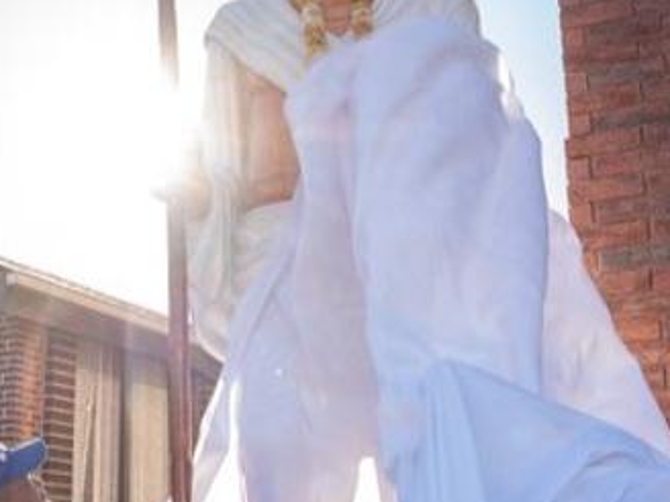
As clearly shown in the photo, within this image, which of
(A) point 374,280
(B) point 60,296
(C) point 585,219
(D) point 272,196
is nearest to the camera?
(A) point 374,280

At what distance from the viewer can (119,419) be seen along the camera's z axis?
11.0 m

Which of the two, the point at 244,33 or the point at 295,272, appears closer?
the point at 295,272

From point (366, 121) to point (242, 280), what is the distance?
62 centimetres

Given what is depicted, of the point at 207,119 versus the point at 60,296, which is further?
the point at 60,296

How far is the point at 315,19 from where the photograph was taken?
2.69m

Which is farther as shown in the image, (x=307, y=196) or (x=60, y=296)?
(x=60, y=296)

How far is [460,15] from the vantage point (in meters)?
2.64

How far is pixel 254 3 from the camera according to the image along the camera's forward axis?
281 centimetres

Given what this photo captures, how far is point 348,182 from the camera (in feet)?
7.36

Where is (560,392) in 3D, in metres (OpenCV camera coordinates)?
(0.45, 0.29, 2.30)

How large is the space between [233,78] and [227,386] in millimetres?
794

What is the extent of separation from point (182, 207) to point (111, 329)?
8.09 meters

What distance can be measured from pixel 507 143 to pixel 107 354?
9.19 m

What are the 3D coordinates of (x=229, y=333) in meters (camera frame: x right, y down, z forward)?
(-0.23, 0.18, 2.46)

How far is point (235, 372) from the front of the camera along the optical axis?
2382 mm

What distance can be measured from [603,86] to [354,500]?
256 cm

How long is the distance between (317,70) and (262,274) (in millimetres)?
448

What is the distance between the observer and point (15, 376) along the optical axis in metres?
9.55

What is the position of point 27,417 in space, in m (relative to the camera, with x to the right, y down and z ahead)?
(-2.65, 1.43, 9.56)

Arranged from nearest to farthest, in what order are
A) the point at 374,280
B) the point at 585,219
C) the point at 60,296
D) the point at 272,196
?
the point at 374,280
the point at 272,196
the point at 585,219
the point at 60,296

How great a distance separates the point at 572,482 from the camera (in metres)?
1.65

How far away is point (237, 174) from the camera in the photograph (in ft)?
8.90
